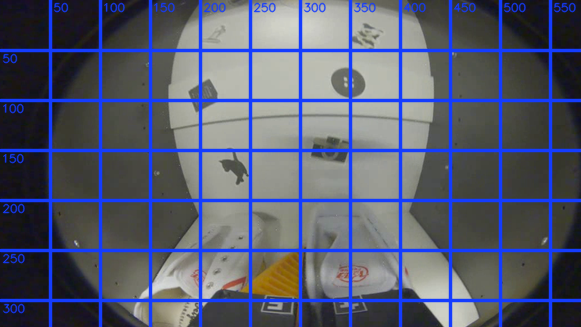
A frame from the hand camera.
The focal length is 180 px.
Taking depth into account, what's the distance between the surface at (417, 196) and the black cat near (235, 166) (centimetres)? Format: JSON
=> {"estimate_cm": 26.6}
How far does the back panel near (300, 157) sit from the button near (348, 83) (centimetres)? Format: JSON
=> {"estimate_cm": 11.6}
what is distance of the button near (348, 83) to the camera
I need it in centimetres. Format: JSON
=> {"estimate_cm": 18.3}
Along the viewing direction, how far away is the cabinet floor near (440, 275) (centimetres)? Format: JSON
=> {"estimate_cm": 11.2}
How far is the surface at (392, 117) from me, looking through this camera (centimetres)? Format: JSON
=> {"estimate_cm": 19.2}
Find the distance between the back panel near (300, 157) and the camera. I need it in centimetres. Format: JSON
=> {"estimate_cm": 21.9}
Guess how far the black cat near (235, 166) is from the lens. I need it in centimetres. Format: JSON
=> {"estimate_cm": 22.7}
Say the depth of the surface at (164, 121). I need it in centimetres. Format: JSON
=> {"estimate_cm": 19.1}
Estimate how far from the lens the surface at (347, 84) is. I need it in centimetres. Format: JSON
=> {"estimate_cm": 18.4}
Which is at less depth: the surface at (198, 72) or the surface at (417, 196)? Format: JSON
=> {"estimate": "surface at (198, 72)"}
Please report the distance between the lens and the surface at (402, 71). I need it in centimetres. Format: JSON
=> {"estimate_cm": 16.8}
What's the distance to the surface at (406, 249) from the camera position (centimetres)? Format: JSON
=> {"estimate_cm": 17.0}
